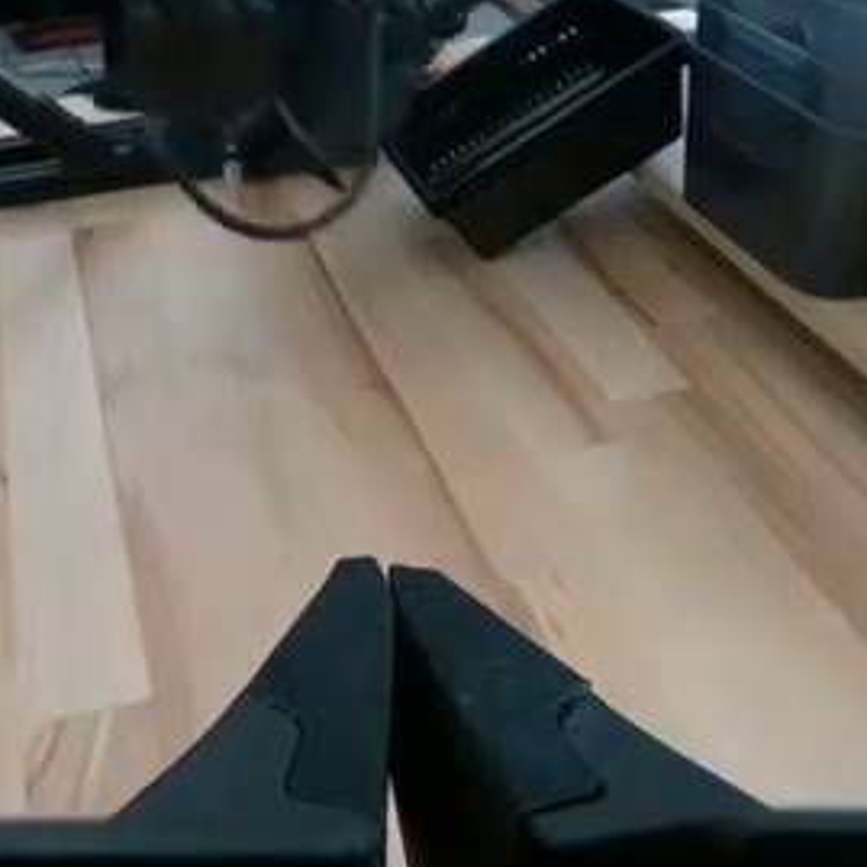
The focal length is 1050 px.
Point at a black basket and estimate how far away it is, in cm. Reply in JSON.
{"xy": [562, 127], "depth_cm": 54.6}
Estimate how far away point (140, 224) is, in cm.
65.2
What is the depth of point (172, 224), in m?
0.649
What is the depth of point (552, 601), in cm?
39.6
